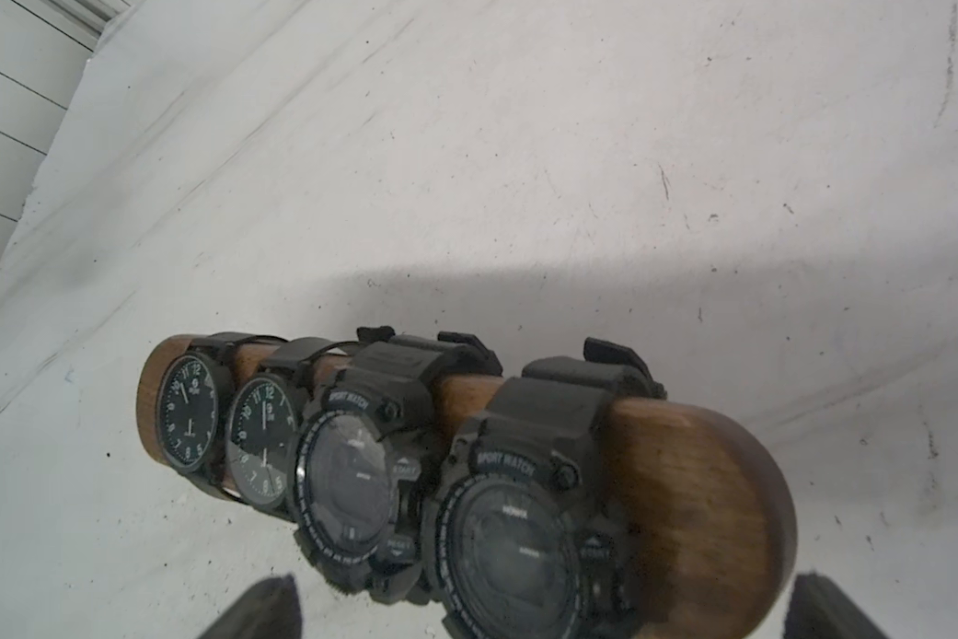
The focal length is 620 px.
If only the chunky watch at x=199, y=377 can be moved, which way, left or right, should it go in the camera image to line up with the gripper? right
Suppose the chunky watch moved straight down the image without any sideways drift. Would it end up in the left half of the frame? yes
